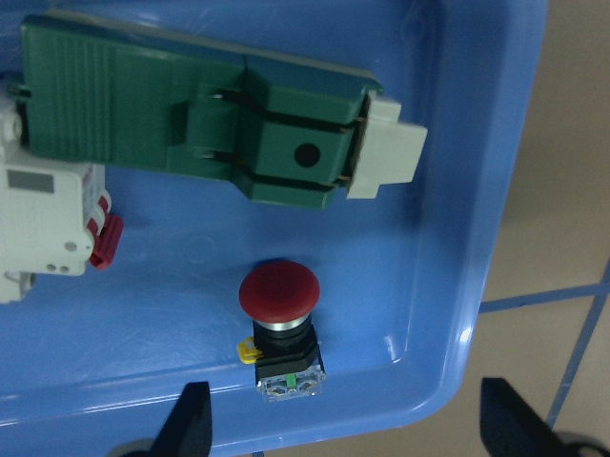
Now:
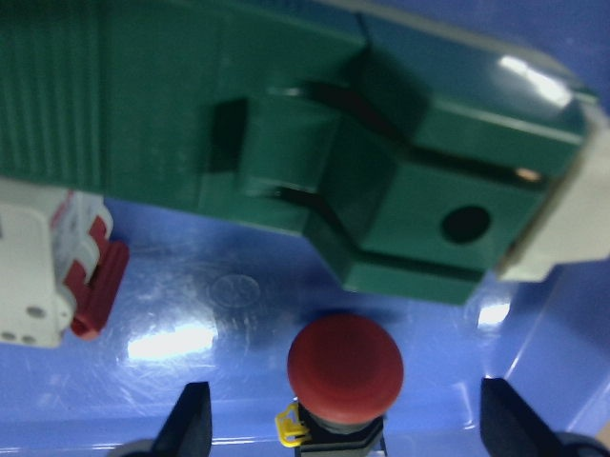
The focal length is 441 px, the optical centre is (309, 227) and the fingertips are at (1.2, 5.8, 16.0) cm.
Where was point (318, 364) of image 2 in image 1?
[259, 290]
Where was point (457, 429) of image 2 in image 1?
[386, 364]
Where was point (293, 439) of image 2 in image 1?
[251, 358]
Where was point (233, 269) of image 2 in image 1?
[196, 231]
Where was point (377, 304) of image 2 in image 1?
[301, 251]
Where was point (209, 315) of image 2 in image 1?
[182, 270]
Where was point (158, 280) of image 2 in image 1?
[144, 244]
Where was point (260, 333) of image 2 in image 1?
[221, 284]
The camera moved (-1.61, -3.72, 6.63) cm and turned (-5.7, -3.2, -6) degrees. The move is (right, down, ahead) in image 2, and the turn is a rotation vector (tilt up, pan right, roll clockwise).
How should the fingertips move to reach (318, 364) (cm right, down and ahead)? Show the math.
Same point in image 1: (259, 290)
Lens distortion: small
Without the rotation = (259, 290) rotated by (5.7, 3.2, 6) degrees = (280, 241)
Shift in y = 241 - 364 = -123 px
Pixels from centre = 241 - 227 = 14 px
Depth = (focal length * move down - pixels from centre * move ahead) / shift = (441 * (-3.72) - 14 * 6.63) / (-123) = (-1640.52 - 92.82) / (-123) = -1733.34 / (-123) = 14.1 cm
Right of the camera = (x - centre x) * depth / focal length = (318 - 309) * 14.1 / 441 = 0.3 cm
Down from the camera = (y - centre y) * depth / focal length = (364 - 227) * 14.1 / 441 = 4.4 cm
From the fingertips = (right, down, depth) - fingertips = (0.3, 4.4, 14.1) - (1.2, 5.8, 16.0) = (-0.9, -1.4, -1.9) cm
If I closed now, would that point be between the fingertips? maybe
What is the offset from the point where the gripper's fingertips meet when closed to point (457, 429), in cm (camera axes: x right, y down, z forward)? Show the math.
Same point in image 1: (386, 364)
Lens distortion: small
Without the rotation = (386, 364) rotated by (5.7, 3.2, 6) degrees = (397, 327)
Shift in y = 327 - 429 = -102 px
Pixels from centre = 327 - 227 = 100 px
Depth = (focal length * move down - pixels from centre * move ahead) / shift = (441 * (-3.72) - 100 * 6.63) / (-102) = (-1640.52 - 663) / (-102) = -2303.52 / (-102) = 22.6 cm
Right of the camera = (x - centre x) * depth / focal length = (457 - 309) * 22.6 / 441 = 7.6 cm
Down from the camera = (y - centre y) * depth / focal length = (429 - 227) * 22.6 / 441 = 10.4 cm
From the fingertips = (right, down, depth) - fingertips = (7.6, 10.4, 22.6) - (1.2, 5.8, 16.0) = (6.4, 4.6, 6.6) cm
If I closed now, would that point be between the fingertips? no
